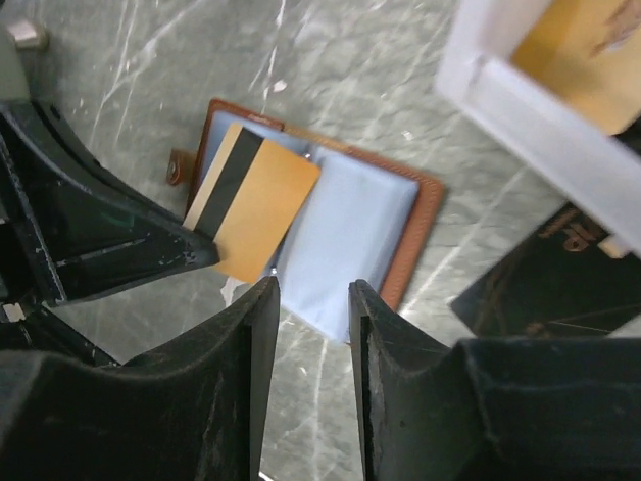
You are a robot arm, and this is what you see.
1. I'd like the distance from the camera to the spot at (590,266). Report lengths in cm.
16.9 cm
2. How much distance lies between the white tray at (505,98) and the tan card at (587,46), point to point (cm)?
4.2 cm
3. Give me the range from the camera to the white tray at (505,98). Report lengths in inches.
5.6 in
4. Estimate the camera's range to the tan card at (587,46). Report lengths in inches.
5.8 in
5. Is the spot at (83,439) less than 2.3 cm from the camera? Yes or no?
no
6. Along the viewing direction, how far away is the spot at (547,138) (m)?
0.139 m
